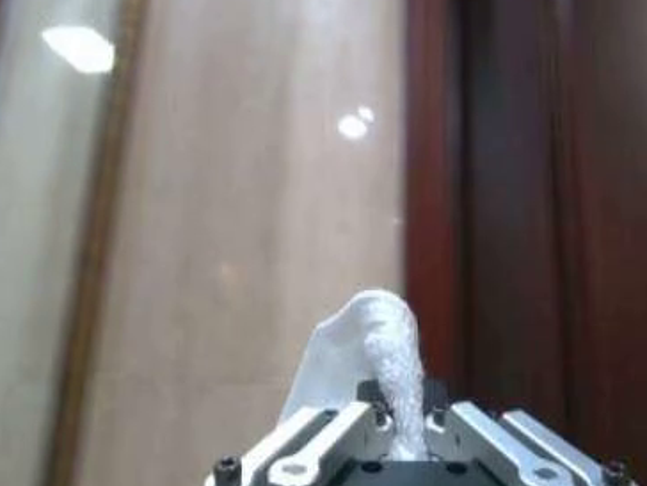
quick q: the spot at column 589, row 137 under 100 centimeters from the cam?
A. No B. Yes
B
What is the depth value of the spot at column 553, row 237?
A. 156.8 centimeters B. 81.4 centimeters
B
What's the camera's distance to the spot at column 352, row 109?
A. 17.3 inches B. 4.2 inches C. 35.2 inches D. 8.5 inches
C
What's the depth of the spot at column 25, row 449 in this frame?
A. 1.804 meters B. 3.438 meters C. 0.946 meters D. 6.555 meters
C
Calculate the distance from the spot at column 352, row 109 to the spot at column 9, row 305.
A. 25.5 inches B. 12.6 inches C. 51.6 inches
A
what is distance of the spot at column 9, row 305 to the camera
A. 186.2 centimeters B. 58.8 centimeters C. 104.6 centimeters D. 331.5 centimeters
C
